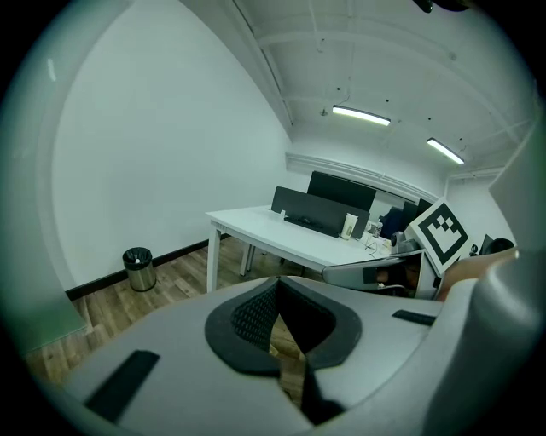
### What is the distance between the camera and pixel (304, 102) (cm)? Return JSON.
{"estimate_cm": 264.3}

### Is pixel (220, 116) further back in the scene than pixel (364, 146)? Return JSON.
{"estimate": false}

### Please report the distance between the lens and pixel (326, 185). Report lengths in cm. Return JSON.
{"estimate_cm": 109.8}

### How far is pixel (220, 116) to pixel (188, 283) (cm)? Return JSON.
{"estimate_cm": 177.6}

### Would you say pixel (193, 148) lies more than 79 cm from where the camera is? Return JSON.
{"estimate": true}

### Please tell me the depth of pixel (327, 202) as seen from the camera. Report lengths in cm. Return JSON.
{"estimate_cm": 100.0}

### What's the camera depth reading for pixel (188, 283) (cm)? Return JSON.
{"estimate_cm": 96.0}

